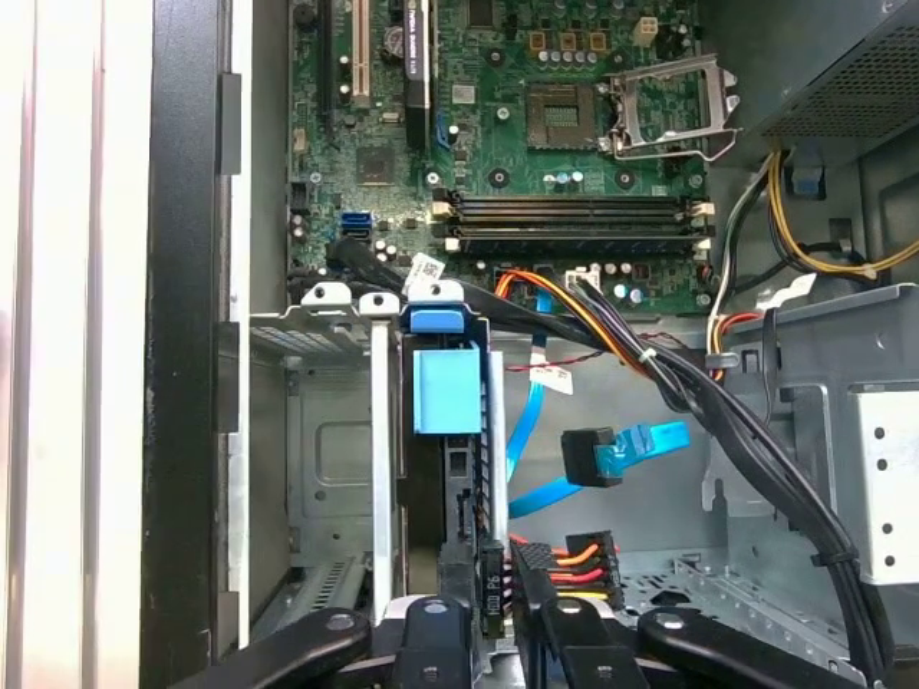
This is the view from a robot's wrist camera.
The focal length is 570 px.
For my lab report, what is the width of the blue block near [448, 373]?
Probably around 0.021 metres.

